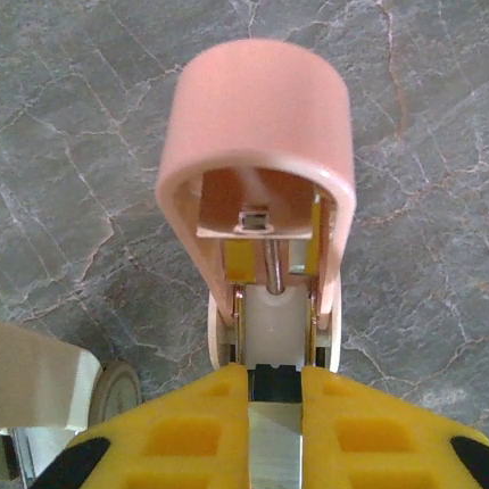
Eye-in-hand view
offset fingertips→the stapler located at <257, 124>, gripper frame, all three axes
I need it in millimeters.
2 mm to the left, then 62 mm up, then 26 mm back
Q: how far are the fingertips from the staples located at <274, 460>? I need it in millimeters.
14 mm
